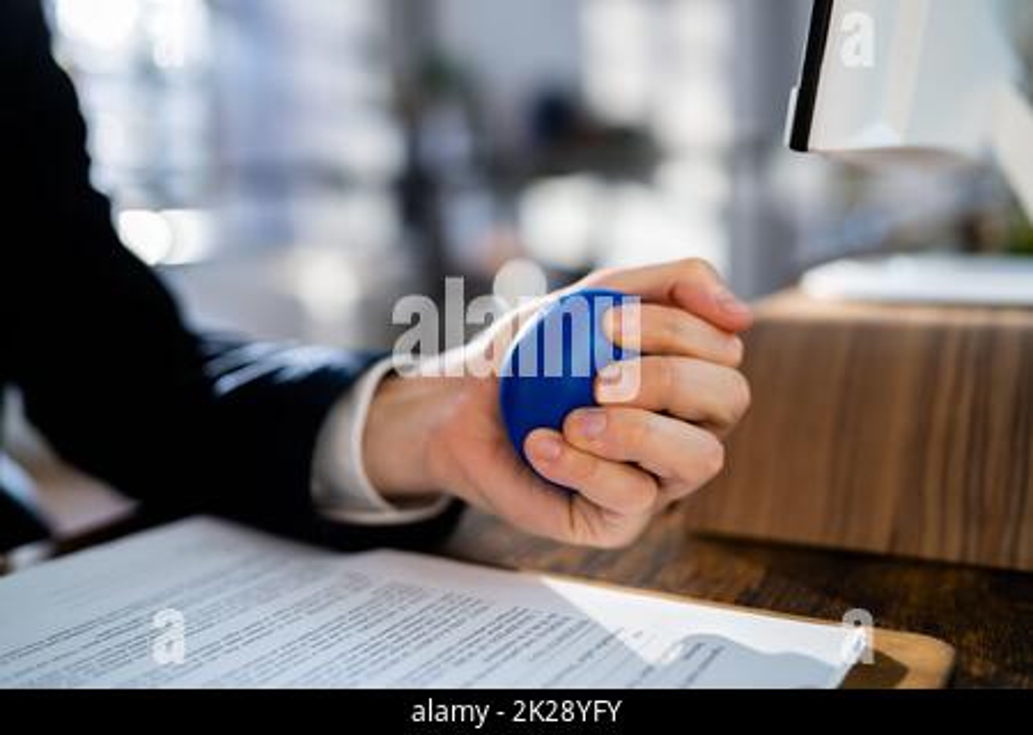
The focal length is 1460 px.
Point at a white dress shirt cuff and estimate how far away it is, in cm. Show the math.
Location: (350, 469)
Edges: (345, 396), (370, 524)
Size in the image = √((370 − 345)² + (524 − 396)²) = 130 px
Real size ≈ 6.0 cm
Distance from the camera = focal length × real size / size in the image = 1460 × 6.0 / 130 = 67.4 cm
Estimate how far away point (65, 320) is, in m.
0.772
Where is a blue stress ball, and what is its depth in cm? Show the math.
Location: (558, 364)
Edges: (510, 439), (607, 290)
Size in the image = √((607 − 510)² + (439 − 290)²) = 178 px
Real size ≈ 6.7 cm
Distance from the camera = focal length × real size / size in the image = 1460 × 6.7 / 178 = 55.0 cm
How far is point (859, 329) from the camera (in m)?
0.704
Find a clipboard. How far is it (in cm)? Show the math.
Location: (864, 676)
Edges: (519, 570), (951, 671)
Size in the image = √((951 − 519)² + (671 − 570)²) = 444 px
Real size ≈ 15.2 cm
Distance from the camera = focal length × real size / size in the image = 1460 × 15.2 / 444 = 50.0 cm
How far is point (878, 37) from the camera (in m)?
0.596
